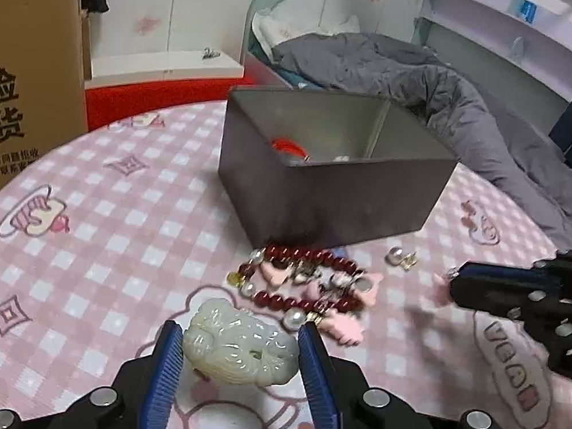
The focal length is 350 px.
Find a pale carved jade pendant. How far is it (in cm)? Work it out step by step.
Position in the image: (239, 352)
Opposite edges: (189, 324), (294, 376)
Span in pixels = √((294 - 189)² + (376 - 324)²) = 117 px
Actual span ≈ 4.2 cm
Depth = focal length × actual span / span in pixels = 350 × 4.2 / 117 = 12.6 cm
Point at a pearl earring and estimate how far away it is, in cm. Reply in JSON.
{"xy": [399, 257], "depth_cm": 21.9}
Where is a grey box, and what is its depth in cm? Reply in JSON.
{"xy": [330, 200], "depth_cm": 19.0}
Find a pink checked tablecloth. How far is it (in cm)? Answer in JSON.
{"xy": [102, 246], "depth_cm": 19.9}
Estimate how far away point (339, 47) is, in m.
1.354
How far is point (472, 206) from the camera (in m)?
0.293
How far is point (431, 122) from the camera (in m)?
1.027
